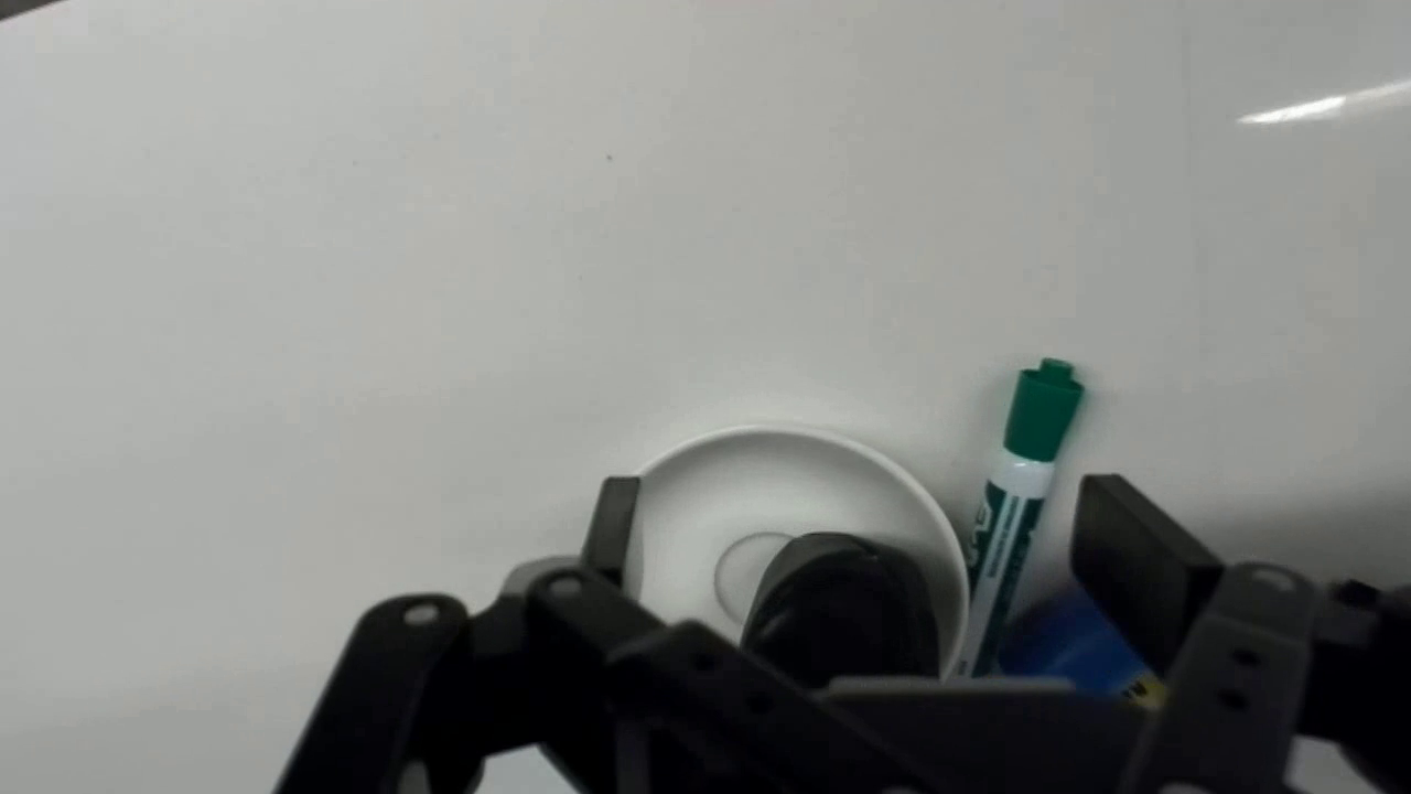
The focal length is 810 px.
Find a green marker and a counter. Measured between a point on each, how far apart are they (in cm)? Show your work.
Green marker: at (1005, 529), depth ~ 23.8 cm
Counter: at (331, 276), depth ~ 25.3 cm
Offset in the image plane ~ 21.9 cm
Depth offset = 25.3 - 23.8 = 1.5 cm
Total distance = sqrt(offset in the image plane**2 + depth offset**2) = sqrt(21.9**2 + 1.5**2) = 22.0 cm
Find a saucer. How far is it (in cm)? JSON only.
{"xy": [684, 519], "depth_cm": 25.6}
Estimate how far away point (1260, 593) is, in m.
0.112
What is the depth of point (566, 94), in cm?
22.8
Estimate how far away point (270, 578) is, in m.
0.294
